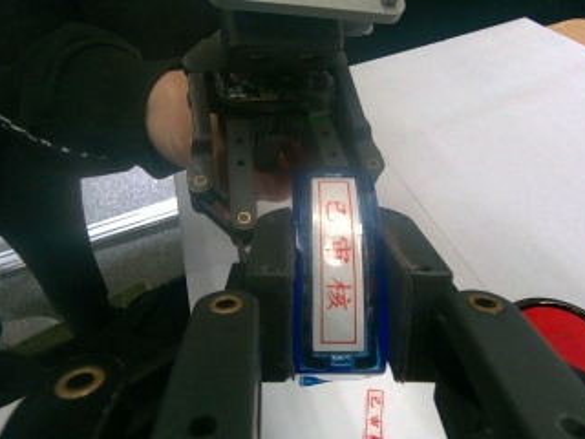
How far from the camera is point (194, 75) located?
168 mm

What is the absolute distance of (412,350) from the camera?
0.248 feet

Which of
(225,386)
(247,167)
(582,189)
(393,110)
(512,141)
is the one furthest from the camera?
(393,110)

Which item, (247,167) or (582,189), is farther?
(582,189)

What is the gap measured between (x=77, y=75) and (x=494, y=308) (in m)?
0.283

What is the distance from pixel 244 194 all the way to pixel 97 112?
0.165m

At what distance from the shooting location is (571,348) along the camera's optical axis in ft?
0.729

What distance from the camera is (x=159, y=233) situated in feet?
4.388

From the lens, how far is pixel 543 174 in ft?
1.088

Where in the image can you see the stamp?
(339,275)

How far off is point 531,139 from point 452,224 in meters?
0.134

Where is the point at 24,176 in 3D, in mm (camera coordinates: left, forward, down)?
(231, 342, -37)

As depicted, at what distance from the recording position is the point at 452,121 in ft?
1.308

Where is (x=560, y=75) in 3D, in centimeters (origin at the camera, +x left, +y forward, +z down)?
(-29.0, 42.5, -15.6)

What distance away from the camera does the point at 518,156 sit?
352 millimetres

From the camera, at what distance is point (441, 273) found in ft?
0.234

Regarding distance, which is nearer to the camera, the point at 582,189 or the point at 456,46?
the point at 582,189

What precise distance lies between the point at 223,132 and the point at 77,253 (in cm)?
35.6
